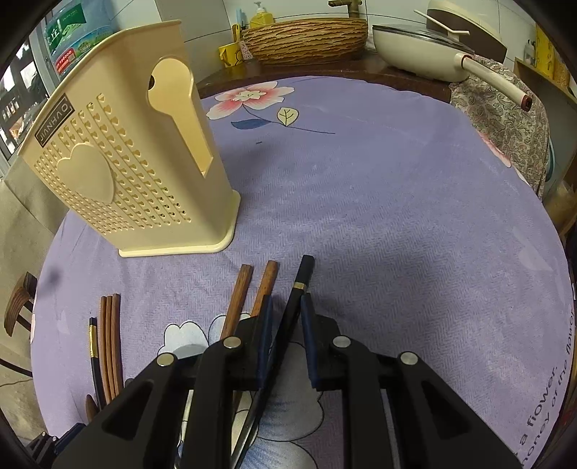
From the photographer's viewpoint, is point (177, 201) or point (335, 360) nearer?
point (335, 360)

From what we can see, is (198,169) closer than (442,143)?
Yes

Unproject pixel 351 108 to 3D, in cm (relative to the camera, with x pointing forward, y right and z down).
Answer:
(24.3, 8.3, -17.8)

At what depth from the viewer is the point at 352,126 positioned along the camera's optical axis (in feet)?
0.714

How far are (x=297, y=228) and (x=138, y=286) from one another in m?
0.142

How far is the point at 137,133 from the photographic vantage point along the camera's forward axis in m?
0.073

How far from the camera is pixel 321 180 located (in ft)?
0.584

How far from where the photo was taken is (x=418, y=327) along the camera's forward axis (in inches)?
4.01

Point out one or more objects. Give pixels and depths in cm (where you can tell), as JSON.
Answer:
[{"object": "wicker basin", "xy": [307, 36]}, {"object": "cream utensil holder", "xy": [126, 173], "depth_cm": 9.2}, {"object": "long handle", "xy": [497, 83]}]

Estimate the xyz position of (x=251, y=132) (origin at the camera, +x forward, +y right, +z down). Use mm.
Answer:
(247, -46, -138)

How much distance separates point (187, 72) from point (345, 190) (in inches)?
5.60

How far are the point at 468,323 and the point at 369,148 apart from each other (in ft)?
0.564

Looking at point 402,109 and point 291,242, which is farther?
point 402,109

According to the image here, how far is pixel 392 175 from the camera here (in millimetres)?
165

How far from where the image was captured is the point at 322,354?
0.238ft

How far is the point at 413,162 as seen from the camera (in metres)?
0.168

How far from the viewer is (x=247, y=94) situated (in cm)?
33.7

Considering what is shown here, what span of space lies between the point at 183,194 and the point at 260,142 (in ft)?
0.486
